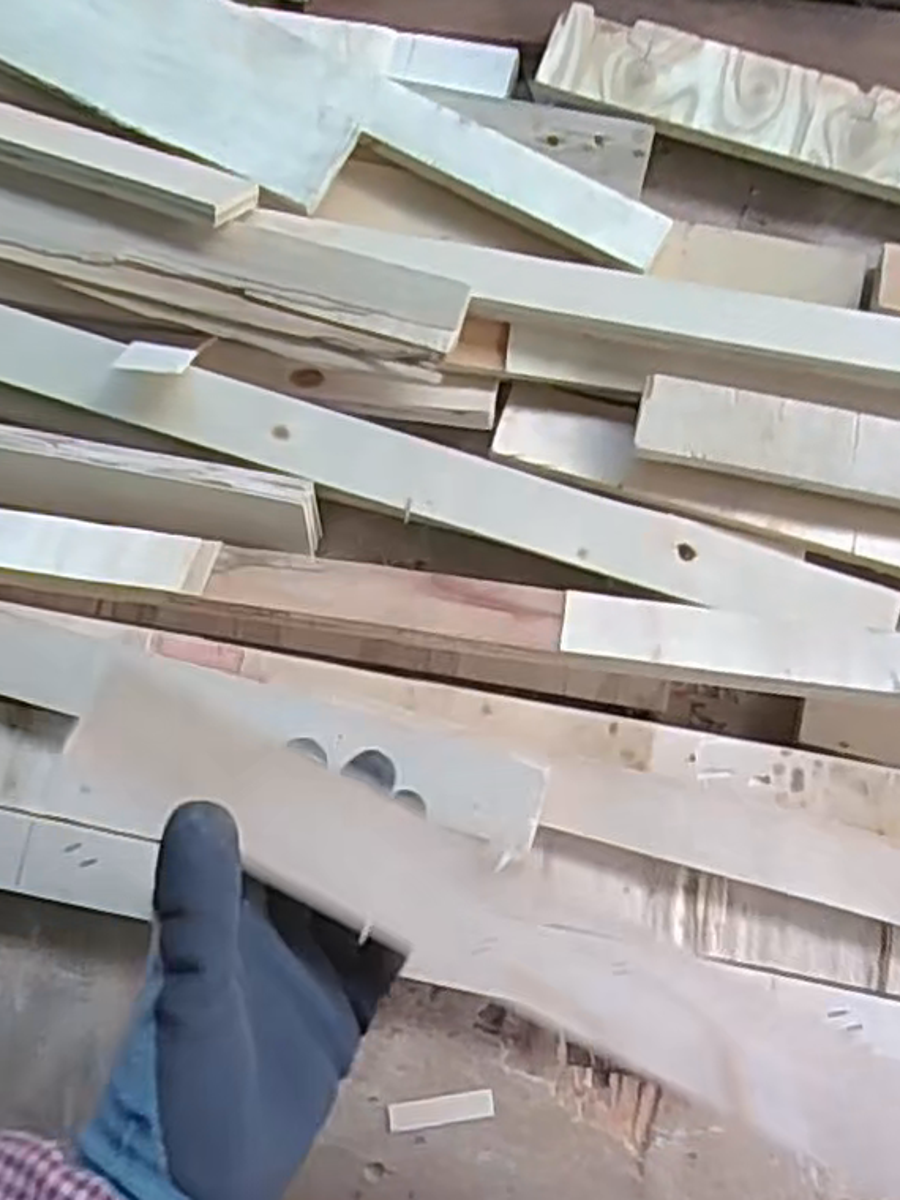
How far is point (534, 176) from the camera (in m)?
0.536
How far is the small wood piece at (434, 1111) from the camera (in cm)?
49.3
